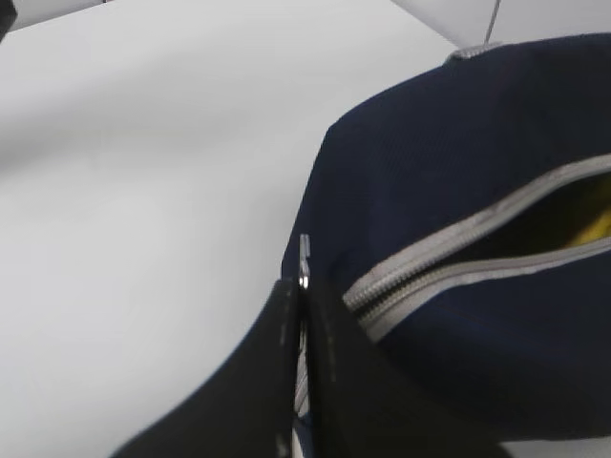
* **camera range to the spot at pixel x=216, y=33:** 0.646m.
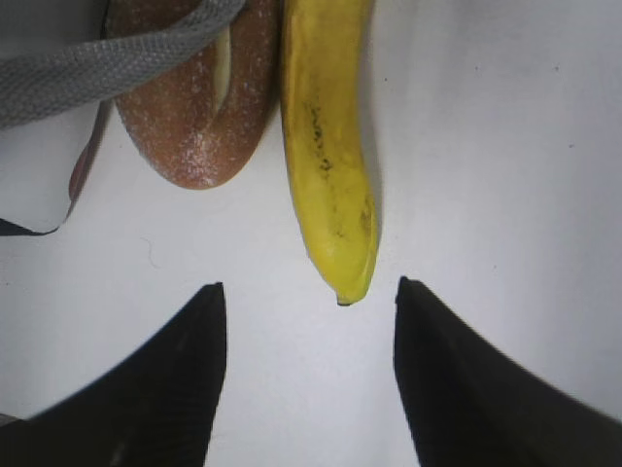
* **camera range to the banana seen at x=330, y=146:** 0.198m.
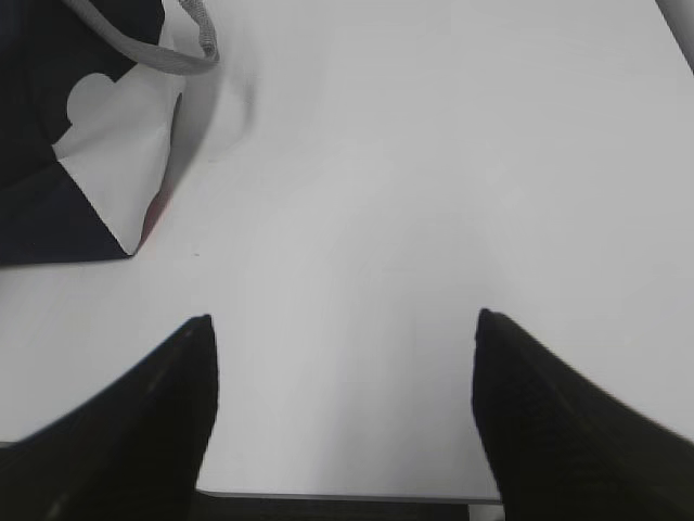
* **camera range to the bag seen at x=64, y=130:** 0.355m.
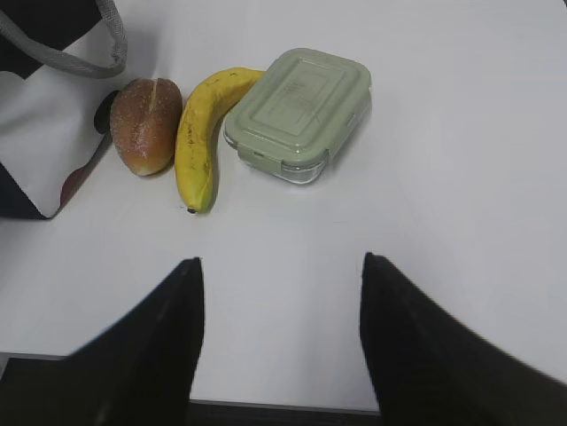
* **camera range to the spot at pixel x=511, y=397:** 0.061m.
